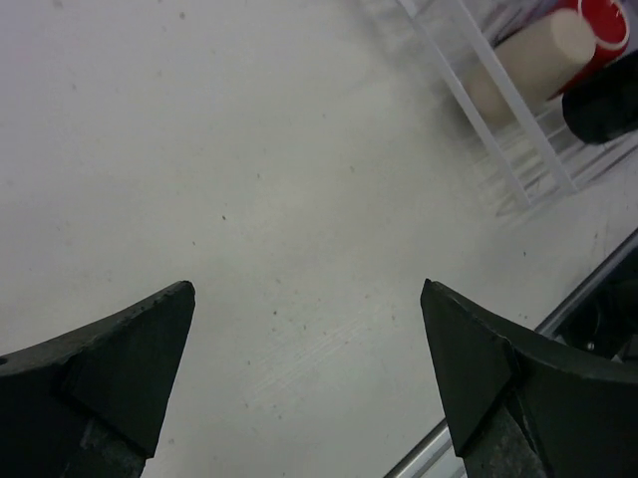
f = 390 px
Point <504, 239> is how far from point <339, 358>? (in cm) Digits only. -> 25.0
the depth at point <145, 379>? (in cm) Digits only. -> 11.1
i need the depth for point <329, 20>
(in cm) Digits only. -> 44.4
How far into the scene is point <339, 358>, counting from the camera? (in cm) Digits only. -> 37.6
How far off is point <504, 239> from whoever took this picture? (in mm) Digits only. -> 465
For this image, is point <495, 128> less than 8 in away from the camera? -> No
